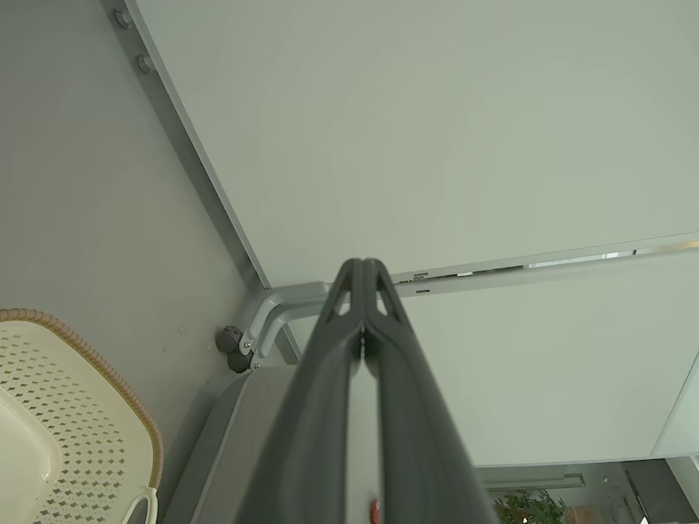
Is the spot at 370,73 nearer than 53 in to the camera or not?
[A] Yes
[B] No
[A]
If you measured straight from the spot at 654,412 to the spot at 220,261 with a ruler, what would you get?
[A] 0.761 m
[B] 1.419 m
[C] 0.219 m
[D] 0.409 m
[B]
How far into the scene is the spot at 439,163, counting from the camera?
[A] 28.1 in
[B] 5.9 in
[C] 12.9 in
[A]
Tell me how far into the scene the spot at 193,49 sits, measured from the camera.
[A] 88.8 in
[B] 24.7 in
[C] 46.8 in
[B]
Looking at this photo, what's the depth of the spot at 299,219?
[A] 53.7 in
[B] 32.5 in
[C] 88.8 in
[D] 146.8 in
[B]
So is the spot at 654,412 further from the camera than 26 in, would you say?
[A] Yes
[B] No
[A]
